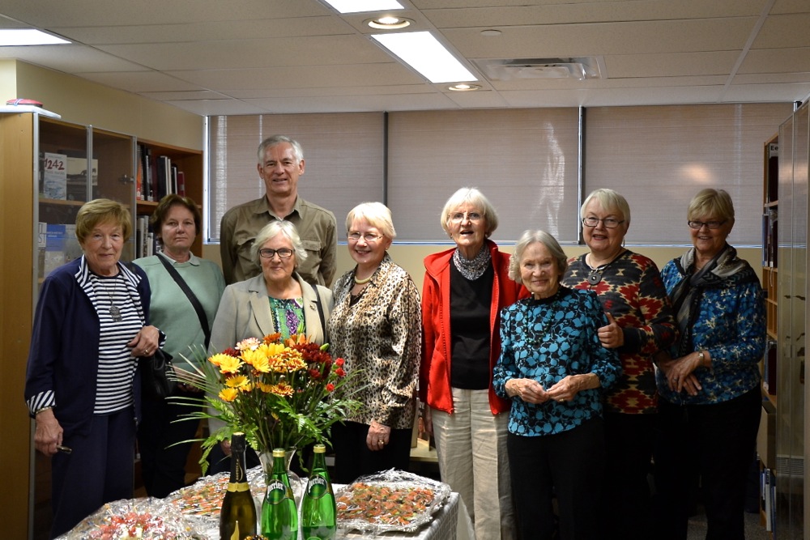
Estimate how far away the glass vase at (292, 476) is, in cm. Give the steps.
Opposite edges: (285, 452), (299, 506)
Physical size ≈ 14.6 cm
Size in the image = √((299 - 285)² + (506 - 452)²) = 56 px
Focal length ≈ 810 px
Distance = focal length · physical size / size in the image = 810 · 14.6 / 56 = 211.2 cm
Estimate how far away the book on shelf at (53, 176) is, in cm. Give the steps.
Opposite edges: (55, 153), (54, 199)
Physical size ≈ 22.5 cm
Size in the image = √((55 - 54)² + (199 - 153)²) = 46 px
Distance = focal length · physical size / size in the image = 810 · 22.5 / 46 = 396.2 cm
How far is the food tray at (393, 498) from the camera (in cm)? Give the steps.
Opposite edges: (335, 497), (451, 491)
Physical size ≈ 33.4 cm
Size in the image = √((451 - 335)² + (497 - 491)²) = 116 px
Distance = focal length · physical size / size in the image = 810 · 33.4 / 116 = 233.2 cm
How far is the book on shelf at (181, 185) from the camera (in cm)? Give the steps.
Opposite edges: (181, 171), (181, 195)
Physical size ≈ 16.0 cm
Size in the image = 195 - 171 = 24 px
Distance = focal length · physical size / size in the image = 810 · 16.0 / 24 = 540.0 cm
